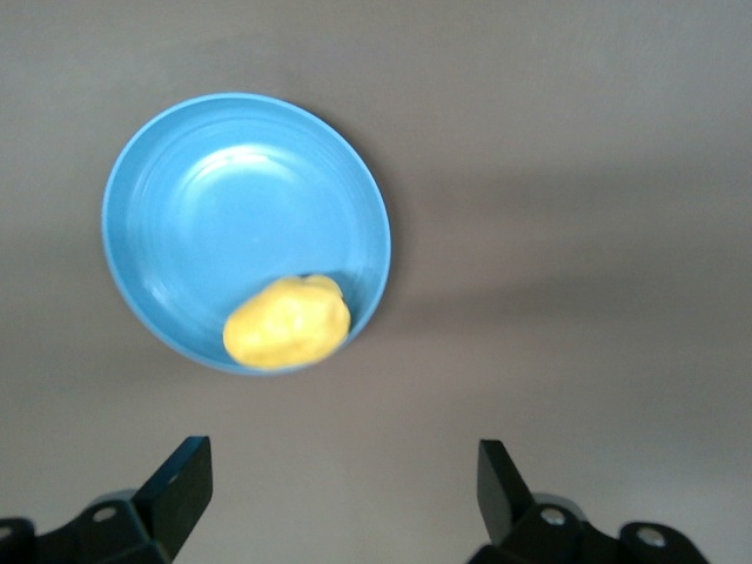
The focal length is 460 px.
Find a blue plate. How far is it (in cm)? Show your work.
Pixel: (236, 193)
Edges: (120, 289), (371, 174)
Size in the image = sqrt((371 - 120)**2 + (289 - 174)**2) = 276 px
True size ~ 19.7 cm
Depth = focal length * true size / size in the image = 460 * 19.7 / 276 = 32.8 cm
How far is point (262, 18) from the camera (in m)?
0.291
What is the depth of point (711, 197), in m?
0.326
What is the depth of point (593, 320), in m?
0.356
